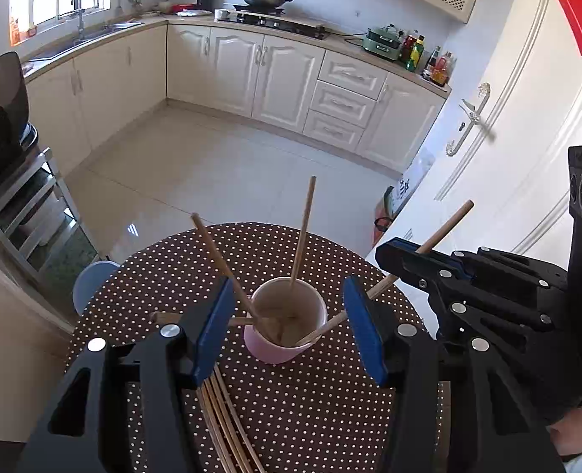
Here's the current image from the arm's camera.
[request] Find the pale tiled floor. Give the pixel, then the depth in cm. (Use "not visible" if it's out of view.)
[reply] (212, 166), 147.8 cm
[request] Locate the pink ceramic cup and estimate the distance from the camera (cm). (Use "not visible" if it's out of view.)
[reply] (287, 329), 28.0 cm
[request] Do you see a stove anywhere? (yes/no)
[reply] yes
